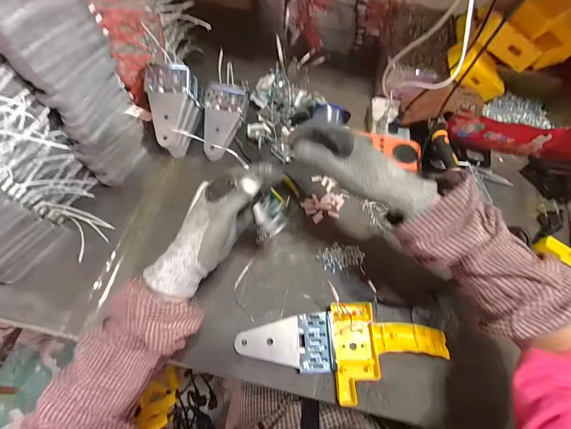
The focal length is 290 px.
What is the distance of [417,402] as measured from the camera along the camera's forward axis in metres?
0.39

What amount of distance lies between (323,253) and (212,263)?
0.699ft

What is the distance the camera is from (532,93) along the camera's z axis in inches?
24.32

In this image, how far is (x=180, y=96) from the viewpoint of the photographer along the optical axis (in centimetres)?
50.3

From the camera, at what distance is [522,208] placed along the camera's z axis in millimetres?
552

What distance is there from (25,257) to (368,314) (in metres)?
0.53

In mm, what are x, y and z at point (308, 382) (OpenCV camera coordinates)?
(32, 235, 401)

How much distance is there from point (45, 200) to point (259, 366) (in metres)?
0.41

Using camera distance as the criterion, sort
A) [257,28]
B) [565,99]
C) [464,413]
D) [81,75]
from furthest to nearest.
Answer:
[257,28] > [565,99] > [464,413] > [81,75]

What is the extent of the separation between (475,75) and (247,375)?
64.1 cm

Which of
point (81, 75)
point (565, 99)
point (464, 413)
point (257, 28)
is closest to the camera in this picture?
point (81, 75)

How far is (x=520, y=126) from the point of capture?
515 mm

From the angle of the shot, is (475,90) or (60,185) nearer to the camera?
(60,185)

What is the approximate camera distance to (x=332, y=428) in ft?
1.55

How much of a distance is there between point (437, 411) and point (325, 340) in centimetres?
17.0

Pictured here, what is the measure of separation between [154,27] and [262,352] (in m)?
0.53

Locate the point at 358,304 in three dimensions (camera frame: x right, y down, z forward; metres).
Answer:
(0.112, 0.139, 0.440)

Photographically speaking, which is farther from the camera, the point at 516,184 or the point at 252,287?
the point at 516,184

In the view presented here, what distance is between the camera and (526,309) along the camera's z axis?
0.876 ft

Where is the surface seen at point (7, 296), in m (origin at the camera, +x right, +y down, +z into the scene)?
(-0.419, 0.123, 0.431)

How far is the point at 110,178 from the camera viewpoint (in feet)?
1.60

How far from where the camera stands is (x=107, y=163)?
480 millimetres

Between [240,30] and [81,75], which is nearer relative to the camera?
[81,75]
